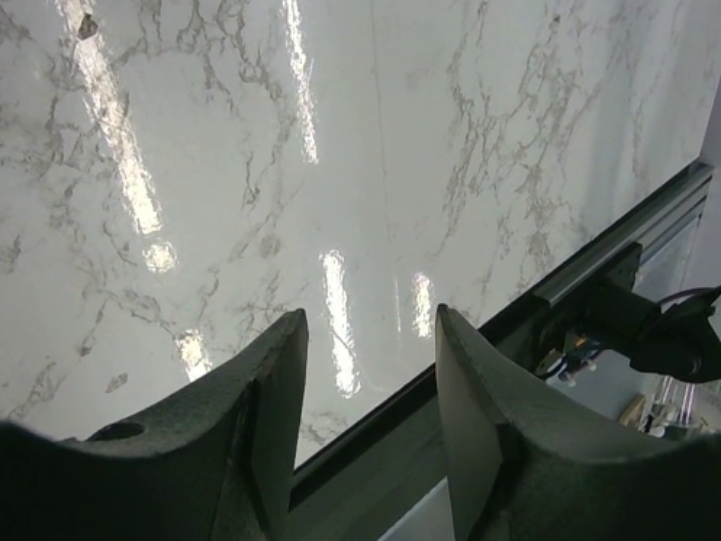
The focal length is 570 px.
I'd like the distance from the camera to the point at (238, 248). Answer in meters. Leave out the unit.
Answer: 0.273
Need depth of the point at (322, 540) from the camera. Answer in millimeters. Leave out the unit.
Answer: 422
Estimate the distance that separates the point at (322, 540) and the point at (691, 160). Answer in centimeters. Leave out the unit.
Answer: 58.8
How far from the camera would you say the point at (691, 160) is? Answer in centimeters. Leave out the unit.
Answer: 66.2
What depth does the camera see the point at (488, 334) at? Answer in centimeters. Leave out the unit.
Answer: 49.0
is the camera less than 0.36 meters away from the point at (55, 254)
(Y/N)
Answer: Y
